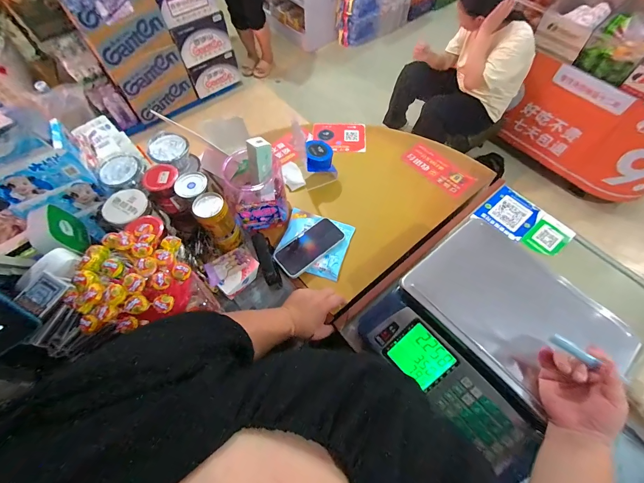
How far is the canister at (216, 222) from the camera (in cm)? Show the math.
Edge pixels: (201, 194), (234, 249)
Real span across the view: about 13.3 cm
Apparent span = sqrt((234 - 201)^2 + (249 - 194)^2) = 64 px
Focal length: about 300 px
Distance = focal length * real span / apparent span = 300 * 13.3 / 64 = 62.3 cm
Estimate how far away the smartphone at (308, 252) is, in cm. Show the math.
Edge pixels: (280, 267), (338, 227)
Real span across the view: about 16.5 cm
Apparent span = sqrt((338 - 280)^2 + (267 - 227)^2) = 70 px
Distance = focal length * real span / apparent span = 300 * 16.5 / 70 = 70.7 cm
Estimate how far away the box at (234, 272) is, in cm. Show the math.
Edge pixels: (210, 285), (250, 252)
Real span across the view: about 11.5 cm
Apparent span = sqrt((250 - 210)^2 + (285 - 252)^2) = 52 px
Distance = focal length * real span / apparent span = 300 * 11.5 / 52 = 66.3 cm
